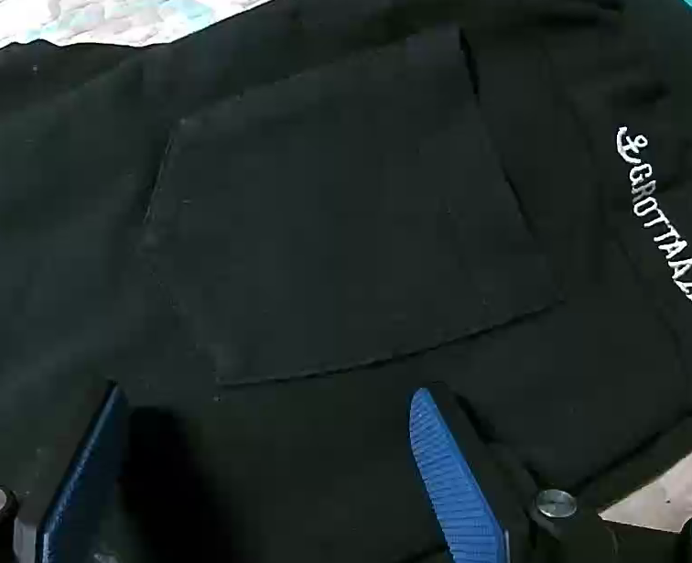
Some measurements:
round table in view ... N
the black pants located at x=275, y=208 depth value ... 6 in
